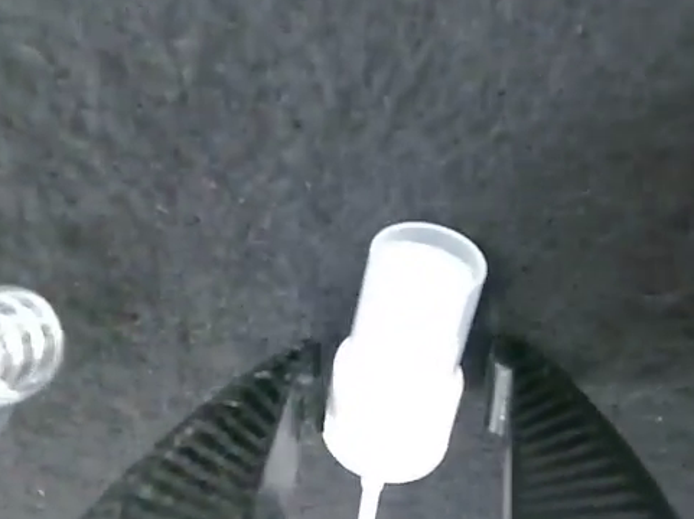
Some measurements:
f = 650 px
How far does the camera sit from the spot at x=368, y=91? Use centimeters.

9.2 cm.

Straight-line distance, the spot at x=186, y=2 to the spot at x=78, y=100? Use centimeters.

2.5 cm.

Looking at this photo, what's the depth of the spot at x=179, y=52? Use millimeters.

95 mm.

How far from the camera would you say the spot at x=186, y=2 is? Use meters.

0.090 m.

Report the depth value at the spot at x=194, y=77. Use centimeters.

9.6 cm.

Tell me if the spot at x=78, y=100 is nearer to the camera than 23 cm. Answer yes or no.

Yes.

